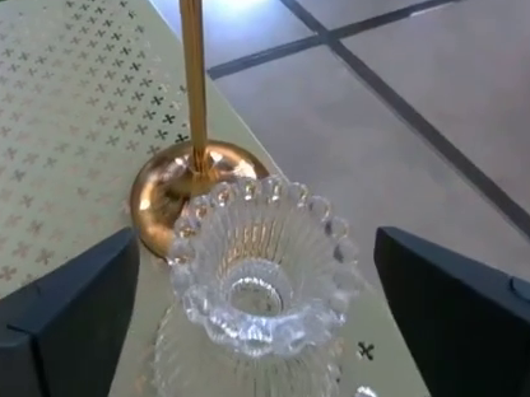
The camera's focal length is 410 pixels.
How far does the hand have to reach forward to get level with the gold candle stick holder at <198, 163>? Roughly 6.4 cm
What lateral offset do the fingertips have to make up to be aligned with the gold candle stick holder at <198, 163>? Left by 2.3 cm
